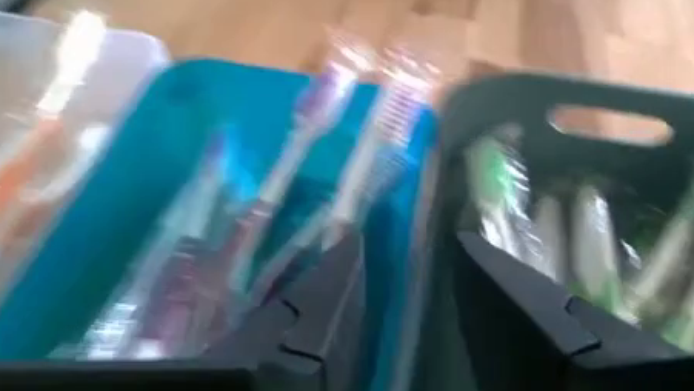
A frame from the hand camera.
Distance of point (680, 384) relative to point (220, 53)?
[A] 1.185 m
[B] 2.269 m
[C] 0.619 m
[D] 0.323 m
D
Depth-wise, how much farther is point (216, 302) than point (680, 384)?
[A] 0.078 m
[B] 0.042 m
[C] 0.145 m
C
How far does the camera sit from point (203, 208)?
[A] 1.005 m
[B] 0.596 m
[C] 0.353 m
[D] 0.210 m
D
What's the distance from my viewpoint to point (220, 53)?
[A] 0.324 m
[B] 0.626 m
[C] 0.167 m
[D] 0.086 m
A
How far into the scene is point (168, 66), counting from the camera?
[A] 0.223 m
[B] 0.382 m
A
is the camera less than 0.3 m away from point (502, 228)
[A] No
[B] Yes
B
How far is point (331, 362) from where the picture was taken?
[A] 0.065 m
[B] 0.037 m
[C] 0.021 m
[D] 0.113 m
A
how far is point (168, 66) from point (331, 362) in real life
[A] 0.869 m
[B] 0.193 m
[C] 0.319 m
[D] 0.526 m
B
